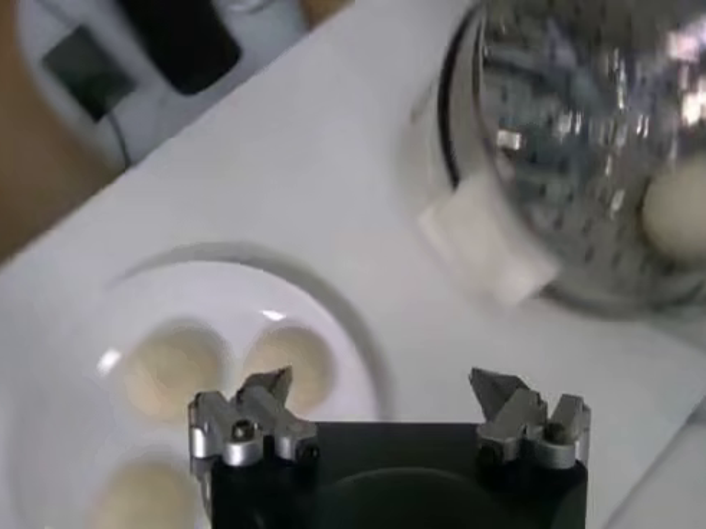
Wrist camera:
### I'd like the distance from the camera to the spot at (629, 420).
19.2 inches

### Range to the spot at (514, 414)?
6.5 inches

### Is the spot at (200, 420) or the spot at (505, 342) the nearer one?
the spot at (200, 420)

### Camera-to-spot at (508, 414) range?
6.5 inches

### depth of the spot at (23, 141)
44.2 inches

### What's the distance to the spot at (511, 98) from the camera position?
14.0 inches

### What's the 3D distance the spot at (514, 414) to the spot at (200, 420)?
4.3 inches

